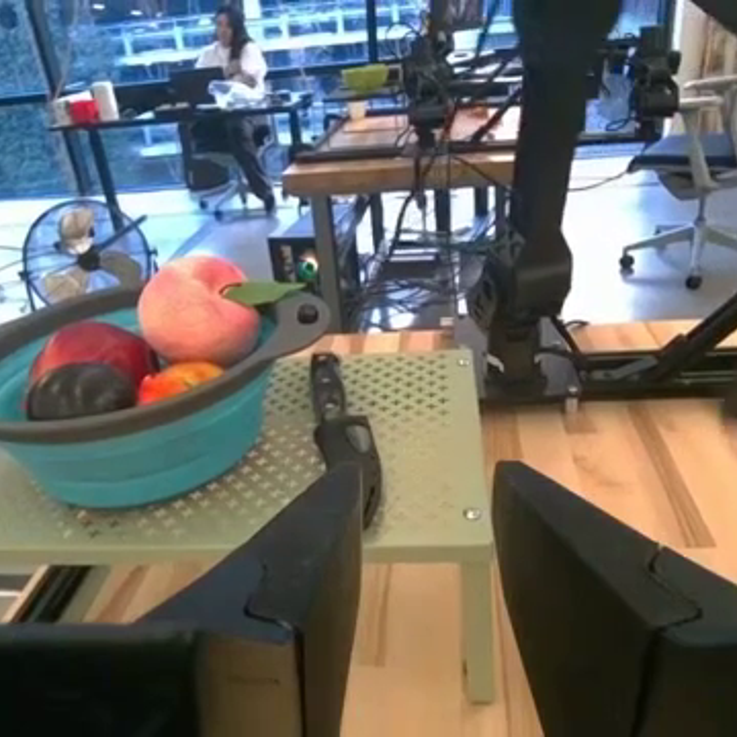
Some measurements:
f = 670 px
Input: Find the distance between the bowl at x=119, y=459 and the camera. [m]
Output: That's 0.333 meters.
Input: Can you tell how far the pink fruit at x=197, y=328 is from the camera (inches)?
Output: Roughly 15.4 inches from the viewpoint.
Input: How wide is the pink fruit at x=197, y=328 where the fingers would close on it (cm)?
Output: The pink fruit at x=197, y=328: about 7.0 centimeters.
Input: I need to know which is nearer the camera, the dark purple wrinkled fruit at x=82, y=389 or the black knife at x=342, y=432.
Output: It looks like the dark purple wrinkled fruit is nearer.
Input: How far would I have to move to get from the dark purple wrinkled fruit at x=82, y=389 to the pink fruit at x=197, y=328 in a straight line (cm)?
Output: ~7.9 centimeters
